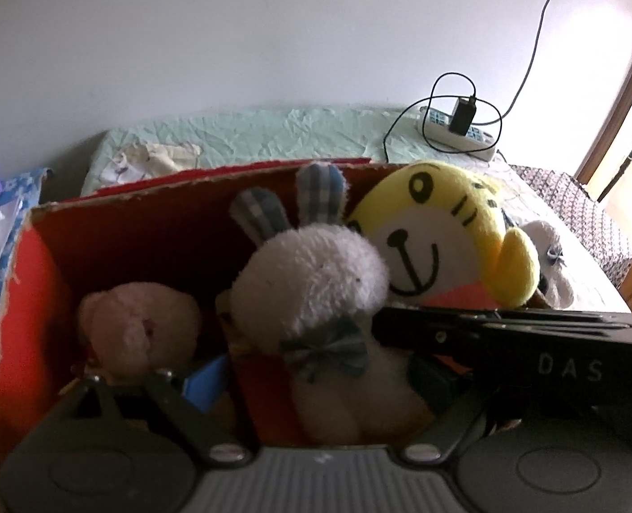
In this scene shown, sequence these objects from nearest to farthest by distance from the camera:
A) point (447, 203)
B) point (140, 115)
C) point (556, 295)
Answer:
point (447, 203), point (556, 295), point (140, 115)

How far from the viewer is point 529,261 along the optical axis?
0.512 ft

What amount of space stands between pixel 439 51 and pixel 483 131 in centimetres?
19.8

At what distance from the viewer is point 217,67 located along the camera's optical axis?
0.481 meters

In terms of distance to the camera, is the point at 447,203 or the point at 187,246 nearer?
the point at 447,203

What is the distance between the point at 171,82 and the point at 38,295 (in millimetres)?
458

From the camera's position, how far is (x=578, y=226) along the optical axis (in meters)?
0.780

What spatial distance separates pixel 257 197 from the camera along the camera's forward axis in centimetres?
19.6

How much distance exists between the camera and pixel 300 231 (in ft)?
0.507

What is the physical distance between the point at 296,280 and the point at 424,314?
0.054 m

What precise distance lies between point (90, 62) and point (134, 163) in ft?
0.711

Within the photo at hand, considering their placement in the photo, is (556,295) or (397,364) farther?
(556,295)

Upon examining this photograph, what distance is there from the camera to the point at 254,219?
0.649 feet

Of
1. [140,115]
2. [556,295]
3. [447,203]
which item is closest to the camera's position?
[447,203]

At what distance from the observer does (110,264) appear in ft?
0.646

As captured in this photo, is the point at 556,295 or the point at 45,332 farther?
the point at 556,295

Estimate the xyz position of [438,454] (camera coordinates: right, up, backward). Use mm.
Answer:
(25, -41, -57)

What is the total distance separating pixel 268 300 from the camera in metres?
0.143

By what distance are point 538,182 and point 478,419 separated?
44.13 inches

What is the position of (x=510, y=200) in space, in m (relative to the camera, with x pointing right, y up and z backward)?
(0.332, 0.102, -0.502)

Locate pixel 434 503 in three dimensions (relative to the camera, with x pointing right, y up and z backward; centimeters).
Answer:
(2.0, -4.1, -4.2)

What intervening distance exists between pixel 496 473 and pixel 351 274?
104 mm

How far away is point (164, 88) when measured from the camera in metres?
0.470
